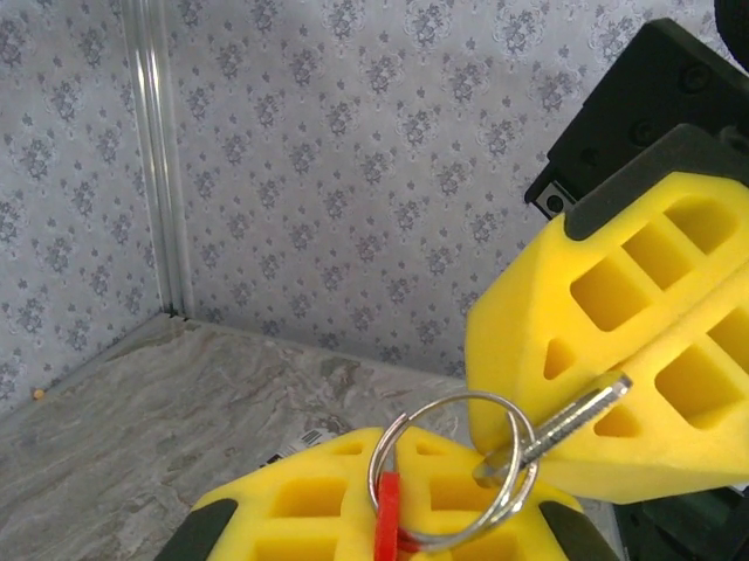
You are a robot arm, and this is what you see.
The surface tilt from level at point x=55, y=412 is 0 deg.
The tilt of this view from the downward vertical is 65 deg.
